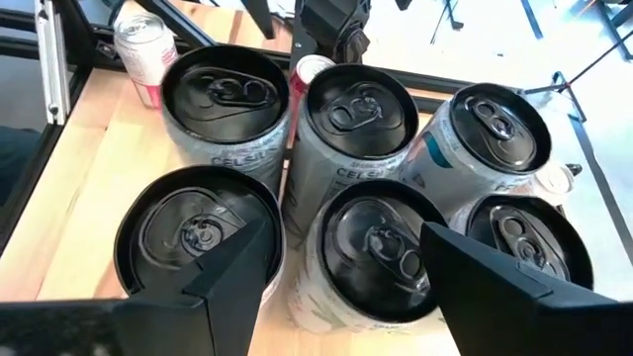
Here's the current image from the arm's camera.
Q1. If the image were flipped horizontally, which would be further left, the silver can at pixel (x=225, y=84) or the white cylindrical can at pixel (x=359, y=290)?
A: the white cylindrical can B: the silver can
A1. A

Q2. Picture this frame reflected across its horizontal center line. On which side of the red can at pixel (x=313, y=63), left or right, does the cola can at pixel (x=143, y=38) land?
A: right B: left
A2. B

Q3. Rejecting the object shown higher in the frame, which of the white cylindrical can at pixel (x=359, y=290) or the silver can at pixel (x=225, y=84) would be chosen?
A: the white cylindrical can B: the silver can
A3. A

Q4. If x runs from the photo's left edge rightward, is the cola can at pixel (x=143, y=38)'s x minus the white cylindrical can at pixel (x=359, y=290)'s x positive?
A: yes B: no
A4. B

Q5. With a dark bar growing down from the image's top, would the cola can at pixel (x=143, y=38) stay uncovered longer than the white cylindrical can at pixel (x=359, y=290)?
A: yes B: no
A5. B

